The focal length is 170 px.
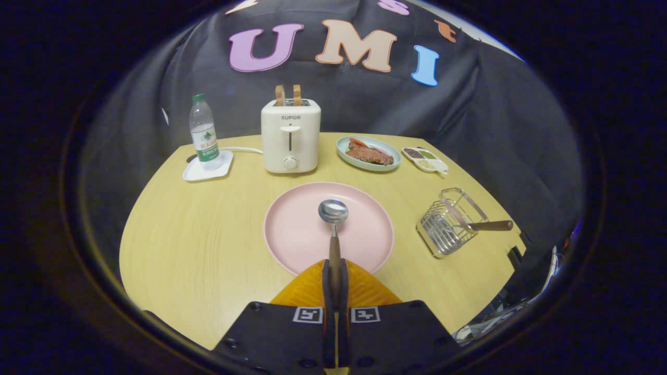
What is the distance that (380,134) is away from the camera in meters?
0.690

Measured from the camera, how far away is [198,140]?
263mm

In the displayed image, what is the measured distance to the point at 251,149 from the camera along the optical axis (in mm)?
407

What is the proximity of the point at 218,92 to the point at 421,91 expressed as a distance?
894mm

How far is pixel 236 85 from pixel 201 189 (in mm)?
489

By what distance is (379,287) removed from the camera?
0.309 feet

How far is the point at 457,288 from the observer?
19.4cm

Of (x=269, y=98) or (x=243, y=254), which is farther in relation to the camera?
(x=269, y=98)

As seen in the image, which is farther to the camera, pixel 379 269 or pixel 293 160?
pixel 293 160

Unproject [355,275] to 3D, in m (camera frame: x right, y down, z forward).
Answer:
(0.013, 0.069, 0.113)

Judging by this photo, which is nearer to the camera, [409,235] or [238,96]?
[409,235]

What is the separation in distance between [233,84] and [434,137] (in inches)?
40.59

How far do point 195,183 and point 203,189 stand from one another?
4.5 cm

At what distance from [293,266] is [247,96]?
668mm

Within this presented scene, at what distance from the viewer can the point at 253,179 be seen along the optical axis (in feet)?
1.103

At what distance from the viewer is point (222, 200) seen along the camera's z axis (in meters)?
0.277

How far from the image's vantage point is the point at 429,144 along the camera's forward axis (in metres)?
0.746

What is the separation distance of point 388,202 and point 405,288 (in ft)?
0.680

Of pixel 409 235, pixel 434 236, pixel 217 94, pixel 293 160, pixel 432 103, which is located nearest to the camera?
pixel 434 236

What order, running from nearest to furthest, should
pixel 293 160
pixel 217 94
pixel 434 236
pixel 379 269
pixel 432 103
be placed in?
pixel 379 269 → pixel 434 236 → pixel 293 160 → pixel 217 94 → pixel 432 103

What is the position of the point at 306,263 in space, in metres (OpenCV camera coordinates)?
(-0.043, 0.109, 0.214)

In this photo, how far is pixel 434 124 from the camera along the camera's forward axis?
0.744m

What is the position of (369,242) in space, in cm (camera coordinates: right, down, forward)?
(5.0, 8.7, 25.8)
